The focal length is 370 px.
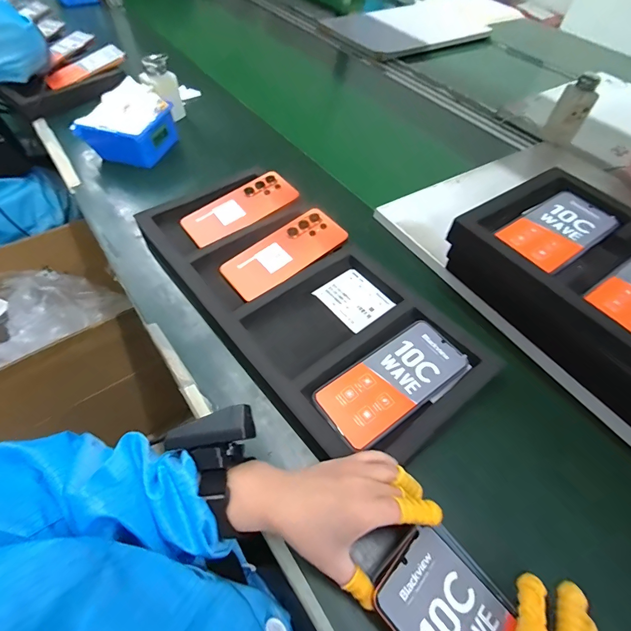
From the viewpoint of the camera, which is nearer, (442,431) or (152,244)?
(442,431)

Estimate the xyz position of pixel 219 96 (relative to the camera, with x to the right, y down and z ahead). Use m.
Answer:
(-0.209, -0.479, 0.803)

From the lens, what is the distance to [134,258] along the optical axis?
0.526 meters

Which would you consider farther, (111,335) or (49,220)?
(49,220)

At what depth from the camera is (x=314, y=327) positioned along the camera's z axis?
45.8 cm

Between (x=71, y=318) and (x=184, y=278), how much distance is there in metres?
0.500

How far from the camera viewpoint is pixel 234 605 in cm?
25.2

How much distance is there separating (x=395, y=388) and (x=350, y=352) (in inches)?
2.44

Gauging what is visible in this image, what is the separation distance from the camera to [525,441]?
16.06 inches

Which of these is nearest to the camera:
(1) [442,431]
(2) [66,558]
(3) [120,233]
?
(2) [66,558]

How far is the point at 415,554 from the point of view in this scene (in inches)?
11.68

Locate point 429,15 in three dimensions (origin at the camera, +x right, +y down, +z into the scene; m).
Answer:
(0.407, -1.073, 1.314)

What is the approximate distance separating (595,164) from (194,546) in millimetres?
926

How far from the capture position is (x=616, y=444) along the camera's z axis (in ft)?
1.271

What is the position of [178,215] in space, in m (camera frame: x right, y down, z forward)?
(-0.205, -0.150, 0.550)

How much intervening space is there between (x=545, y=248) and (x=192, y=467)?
1.402 feet

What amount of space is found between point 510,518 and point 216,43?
5.897ft

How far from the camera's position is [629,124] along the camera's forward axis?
0.896m

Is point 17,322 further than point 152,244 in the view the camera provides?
Yes

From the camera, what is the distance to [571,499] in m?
0.363

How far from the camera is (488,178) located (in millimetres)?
649

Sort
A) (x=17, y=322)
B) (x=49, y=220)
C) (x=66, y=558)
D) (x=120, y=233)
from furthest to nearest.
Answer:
(x=49, y=220) > (x=17, y=322) > (x=120, y=233) > (x=66, y=558)

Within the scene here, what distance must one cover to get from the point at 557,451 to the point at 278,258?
39.7 centimetres
